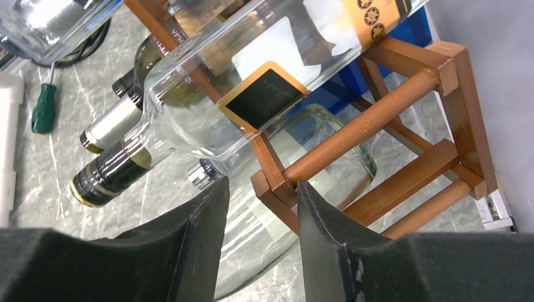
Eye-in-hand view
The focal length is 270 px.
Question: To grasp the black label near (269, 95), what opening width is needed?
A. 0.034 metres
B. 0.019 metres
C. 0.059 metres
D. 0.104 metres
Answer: A

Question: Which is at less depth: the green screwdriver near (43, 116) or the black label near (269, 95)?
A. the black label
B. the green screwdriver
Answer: A

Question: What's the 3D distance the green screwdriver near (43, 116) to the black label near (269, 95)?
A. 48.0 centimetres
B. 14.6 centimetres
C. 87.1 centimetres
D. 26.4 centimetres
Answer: A

